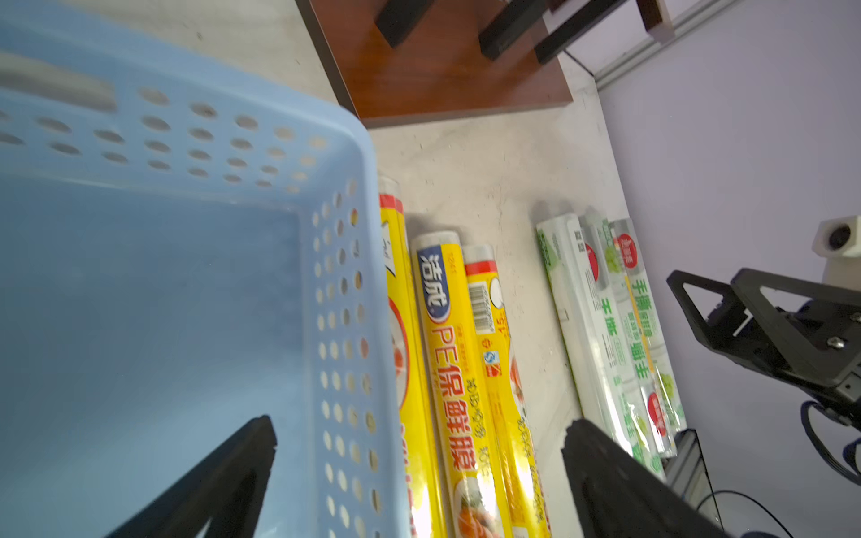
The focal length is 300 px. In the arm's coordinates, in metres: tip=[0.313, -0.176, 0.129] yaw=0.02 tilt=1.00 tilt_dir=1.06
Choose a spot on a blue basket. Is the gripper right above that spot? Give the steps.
Blue basket: at (195, 307)
Going straight down, the gripper lands at: (329, 415)
Error right in the picture ≈ -0.065 m
Error up in the picture ≈ 0.049 m
Picture right, in the arm's axes = (cos(yaw), sin(yaw)) = (cos(0.02), sin(0.02)) = (1.000, 0.020)
Picture up, in the arm's axes = (-sin(yaw), cos(yaw)) = (-0.020, 1.000)
Move = error right · picture right + error up · picture up = -0.065 · (1.000, 0.020) + 0.049 · (-0.020, 1.000) = (-0.066, 0.048) m
Goal = tip + move = (0.313, -0.176) + (-0.066, 0.048) = (0.247, -0.128) m
Distance to move = √((-0.066)² + 0.048²) = 0.082 m
Lined up (within 0.02 m)? 0.082 ≥ 0.02, so no
